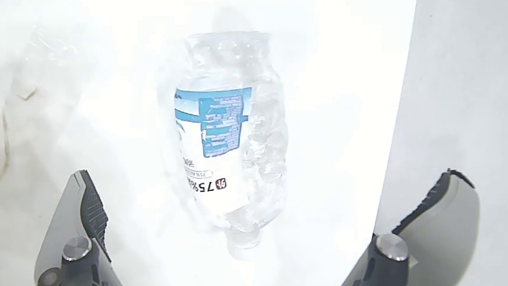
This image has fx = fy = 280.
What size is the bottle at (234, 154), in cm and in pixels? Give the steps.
Physical span ≈ 18.0 cm
Edges: (221, 33), (245, 252)
Span in pixels = √((245 − 221)² + (252 − 33)²) = 220 px
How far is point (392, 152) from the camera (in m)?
0.904
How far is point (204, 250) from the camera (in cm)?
29.4
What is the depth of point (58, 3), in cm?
19.3
